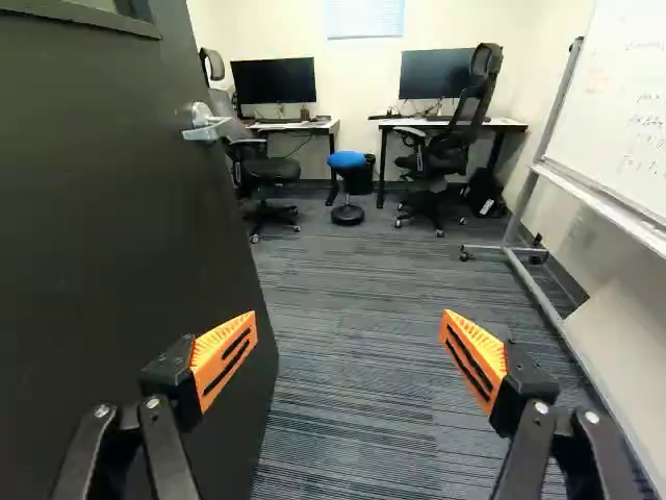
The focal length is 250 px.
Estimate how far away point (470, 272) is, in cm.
166.3
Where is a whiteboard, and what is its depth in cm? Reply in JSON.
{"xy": [609, 134], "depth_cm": 92.8}
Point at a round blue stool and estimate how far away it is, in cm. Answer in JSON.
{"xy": [348, 164], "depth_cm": 191.5}
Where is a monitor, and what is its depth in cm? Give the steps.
Position in the image: (269, 80)
Endpoints: (235, 83), (314, 79)
Size in pixels = sqrt((314 - 235)^2 + (83 - 79)^2) = 79 px
Real size ≈ 78.5 cm
Depth = focal length * real size / size in pixels = 250 * 78.5 / 79 = 248.4 cm
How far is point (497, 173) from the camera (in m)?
2.50
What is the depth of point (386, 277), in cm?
164.3
